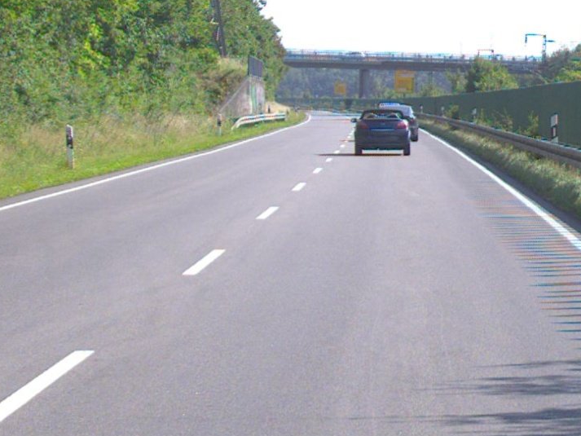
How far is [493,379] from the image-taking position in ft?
50.5

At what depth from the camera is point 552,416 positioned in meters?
13.6

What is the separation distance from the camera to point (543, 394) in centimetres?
1480

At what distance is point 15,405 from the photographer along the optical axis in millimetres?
14050

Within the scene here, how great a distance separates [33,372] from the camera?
51.7ft

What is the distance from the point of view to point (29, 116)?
6708 cm

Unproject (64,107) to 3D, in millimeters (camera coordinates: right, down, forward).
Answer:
(-5987, -2904, 74698)

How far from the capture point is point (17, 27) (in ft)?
218

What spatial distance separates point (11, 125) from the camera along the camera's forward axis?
63.8 meters

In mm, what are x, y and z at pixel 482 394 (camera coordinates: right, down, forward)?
(1000, 915, 14543)

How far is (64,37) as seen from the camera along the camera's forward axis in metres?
74.2

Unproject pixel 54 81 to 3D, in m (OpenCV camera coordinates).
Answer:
(-6.09, -3.50, 72.57)
